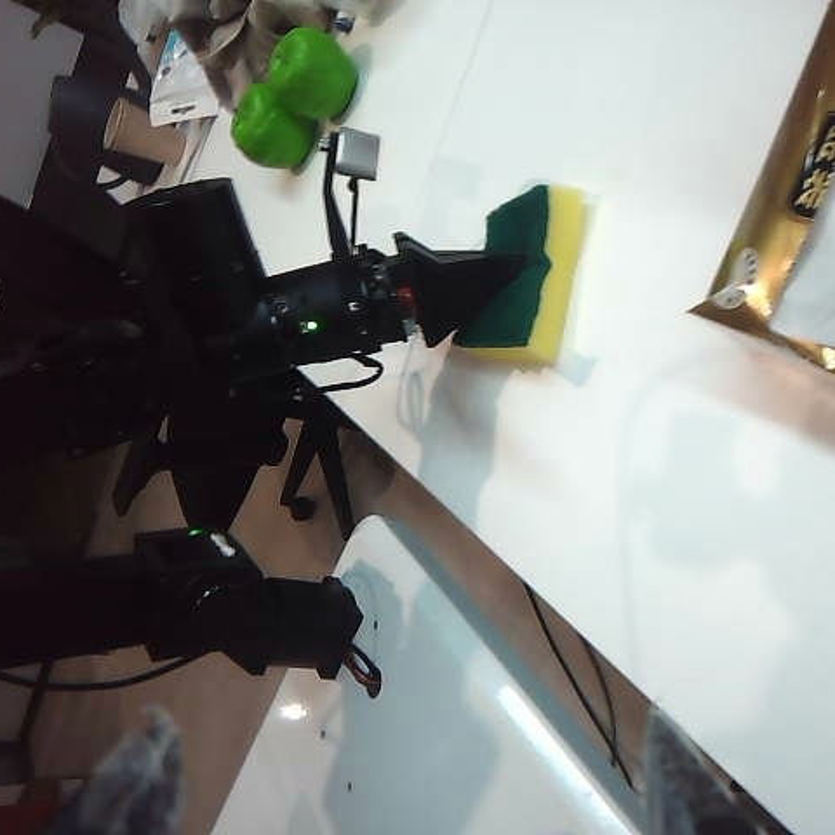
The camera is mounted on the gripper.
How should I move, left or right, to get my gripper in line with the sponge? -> Right.
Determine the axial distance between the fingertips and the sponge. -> Approximately 404 mm.
